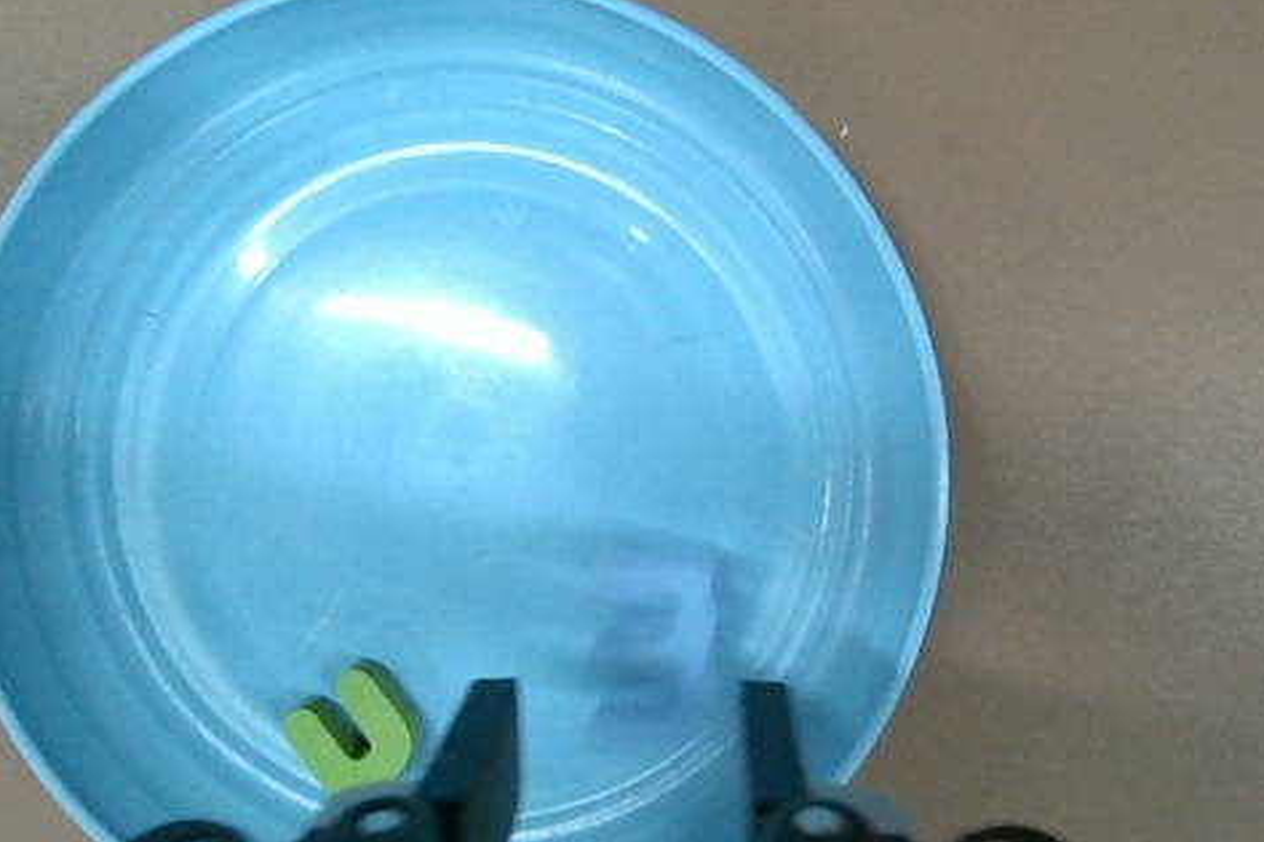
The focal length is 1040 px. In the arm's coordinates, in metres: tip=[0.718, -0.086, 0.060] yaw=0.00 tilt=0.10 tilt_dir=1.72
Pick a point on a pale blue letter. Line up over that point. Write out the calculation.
Pale blue letter: at (650, 640)
Where the gripper would land: (646, 679)
Error right in the picture ≈ 0.001 m
Error up in the picture ≈ 0.008 m
Picture right, in the arm's axes = (cos(yaw), sin(yaw)) = (cos(0.00), sin(0.00)) = (1.000, 0.000)
Picture up, in the arm's axes = (-sin(yaw), cos(yaw)) = (0.000, 1.000)
Move = error right × picture right + error up × picture up = 0.001 × (1.000, 0.000) + 0.008 × (0.000, 1.000) = (0.001, 0.008) m
New position = tip + move = (0.718, -0.086) + (0.001, 0.008) = (0.719, -0.078) m
Length of the move = √(0.001² + 0.008²) = 0.008 m
Already lined up (within 0.02 m)? 0.008 < 0.02, so yes
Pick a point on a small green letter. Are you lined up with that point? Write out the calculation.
Small green letter: at (348, 725)
Where the gripper would land: (646, 679)
Error right in the picture ≈ -0.065 m
Error up in the picture ≈ -0.010 m
Picture right, in the arm's axes = (cos(yaw), sin(yaw)) = (cos(0.00), sin(0.00)) = (1.000, 0.000)
Picture up, in the arm's axes = (-sin(yaw), cos(yaw)) = (0.000, 1.000)
Move = error right × picture right + error up × picture up = -0.065 × (1.000, 0.000) + (-0.010) × (0.000, 1.000) = (-0.065, -0.010) m
New position = tip + move = (0.718, -0.086) + (-0.065, -0.010) = (0.653, -0.096) m
Length of the move = √((-0.065)² + (-0.010)²) = 0.066 m
Lined up (within 0.02 m)? 0.066 ≥ 0.02, so no
